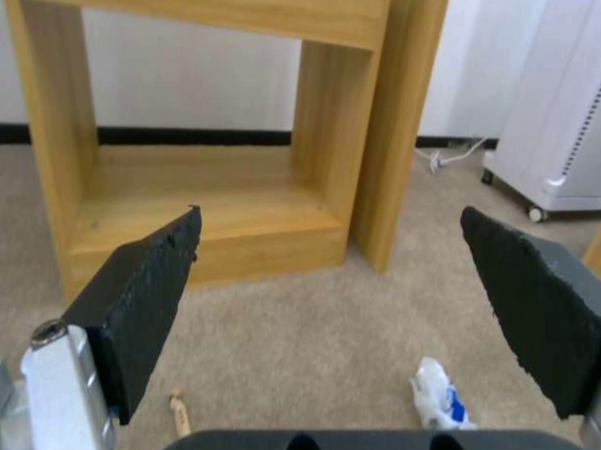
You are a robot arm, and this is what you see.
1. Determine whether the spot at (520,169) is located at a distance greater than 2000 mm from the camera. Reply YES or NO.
NO.
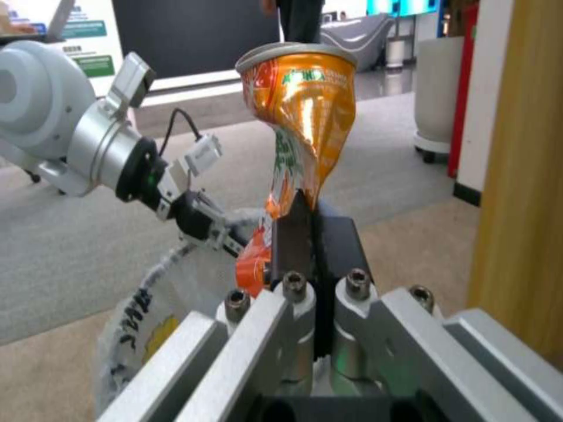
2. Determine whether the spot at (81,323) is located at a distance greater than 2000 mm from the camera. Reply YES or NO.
NO.
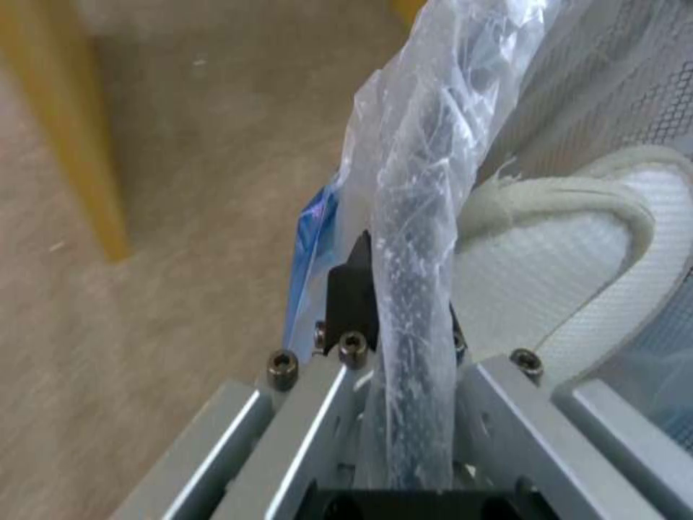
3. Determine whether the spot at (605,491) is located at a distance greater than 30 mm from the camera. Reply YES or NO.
YES.
